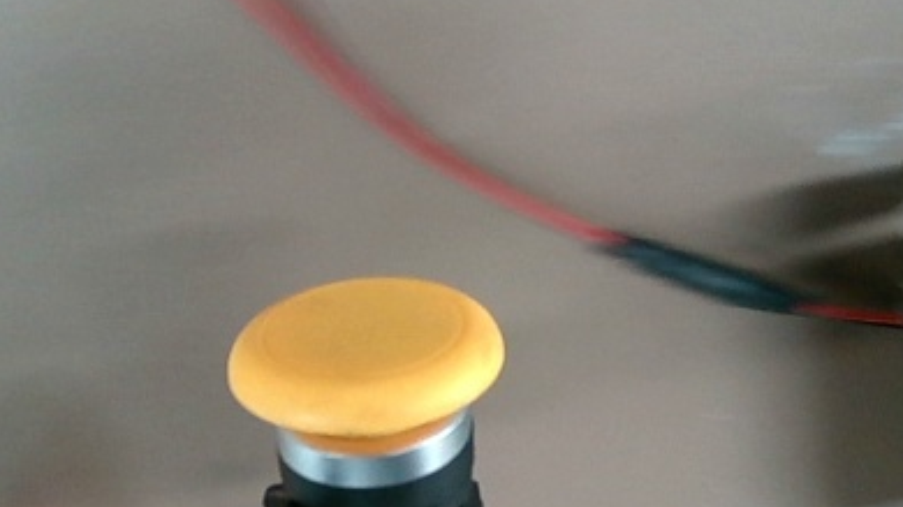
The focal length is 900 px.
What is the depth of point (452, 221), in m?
0.247
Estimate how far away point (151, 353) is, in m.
0.265
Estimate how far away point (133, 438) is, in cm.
27.8
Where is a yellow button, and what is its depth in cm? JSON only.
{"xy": [383, 355], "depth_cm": 13.0}
